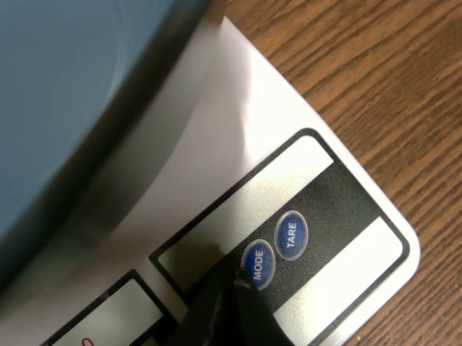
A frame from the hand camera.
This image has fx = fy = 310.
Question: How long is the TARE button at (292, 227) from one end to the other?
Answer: around 0.6 in

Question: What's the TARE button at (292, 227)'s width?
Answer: around 0.4 in

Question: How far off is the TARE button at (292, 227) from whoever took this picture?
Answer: around 4.0 in

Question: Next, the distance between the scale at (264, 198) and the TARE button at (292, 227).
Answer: around 0.5 in

